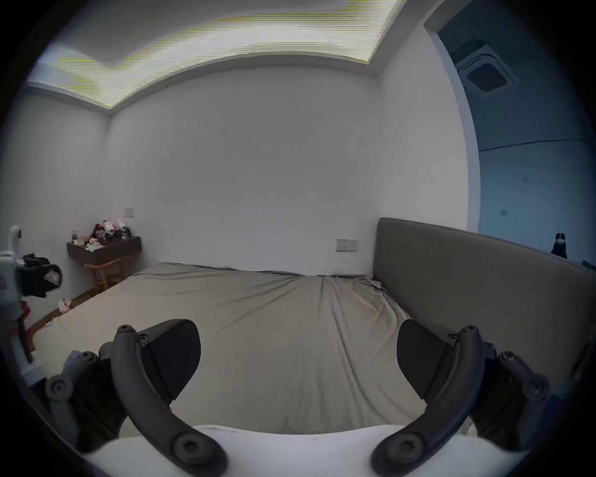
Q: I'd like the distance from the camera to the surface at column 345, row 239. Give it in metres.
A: It's about 1.369m away.
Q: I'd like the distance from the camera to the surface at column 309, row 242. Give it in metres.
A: It's about 1.369m away.
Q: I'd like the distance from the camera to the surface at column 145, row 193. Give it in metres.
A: It's about 1.242m away.
